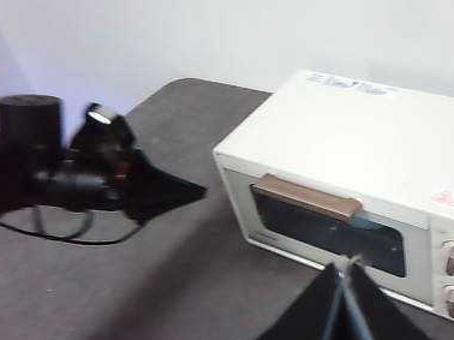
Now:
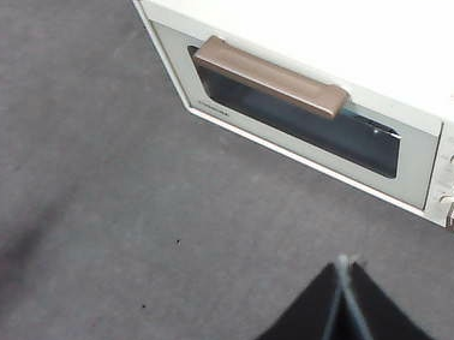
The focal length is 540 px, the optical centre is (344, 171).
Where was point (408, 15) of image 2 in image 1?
[403, 149]
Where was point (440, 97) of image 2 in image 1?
[424, 199]
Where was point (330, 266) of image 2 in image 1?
on the gripper
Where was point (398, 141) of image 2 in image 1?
[402, 240]
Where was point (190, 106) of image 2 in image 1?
[249, 237]
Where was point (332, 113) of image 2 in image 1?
[348, 216]
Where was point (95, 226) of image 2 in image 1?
[170, 333]
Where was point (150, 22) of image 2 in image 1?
[224, 169]
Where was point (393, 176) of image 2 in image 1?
[404, 274]
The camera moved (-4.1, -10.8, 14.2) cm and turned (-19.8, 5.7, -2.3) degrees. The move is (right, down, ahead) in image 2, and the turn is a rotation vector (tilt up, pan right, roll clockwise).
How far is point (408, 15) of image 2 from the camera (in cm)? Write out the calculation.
In image 1: (403, 149)
Lens distortion: small
Corrected for the turn = (403, 149) rotated by (19.8, -5.7, 2.3) degrees = (356, -46)
Shift in y = -46 - 15 = -61 px
Pixels from centre = -46 - 171 = -217 px
Depth = (focal length * move down - pixels from centre * move ahead) / shift = (540 * (-10.8) - (-217) * 14.2) / (-61) = (-5832 - (-3081.4)) / (-61) = -2750.6 / (-61) = 45.1 cm
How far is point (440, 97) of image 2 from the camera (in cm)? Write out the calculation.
In image 1: (424, 199)
Lens distortion: small
Corrected for the turn = (424, 199) rotated by (19.8, -5.7, 2.3) degrees = (374, 10)
Shift in y = 10 - 97 = -87 px
Pixels from centre = 10 - 171 = -161 px
Depth = (focal length * move down - pixels from centre * move ahead) / shift = (540 * (-10.8) - (-161) * 14.2) / (-87) = (-5832 - (-2286.2)) / (-87) = -3545.8 / (-87) = 40.8 cm
